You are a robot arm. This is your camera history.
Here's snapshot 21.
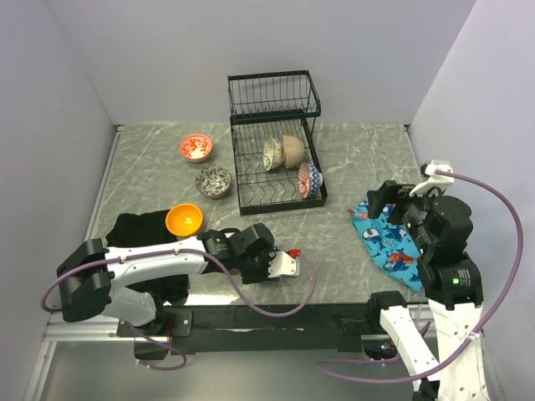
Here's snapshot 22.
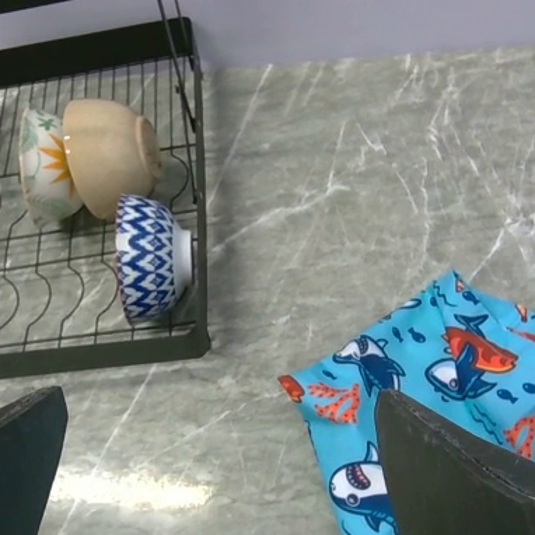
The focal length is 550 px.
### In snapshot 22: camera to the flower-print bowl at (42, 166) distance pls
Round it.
The distance from the camera to the flower-print bowl at (42, 166) is 50 cm.

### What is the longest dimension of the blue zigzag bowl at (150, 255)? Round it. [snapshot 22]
Along its longest axis, the blue zigzag bowl at (150, 255) measures 10 cm.

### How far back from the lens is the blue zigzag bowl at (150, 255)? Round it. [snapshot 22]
The depth of the blue zigzag bowl at (150, 255) is 44 cm.

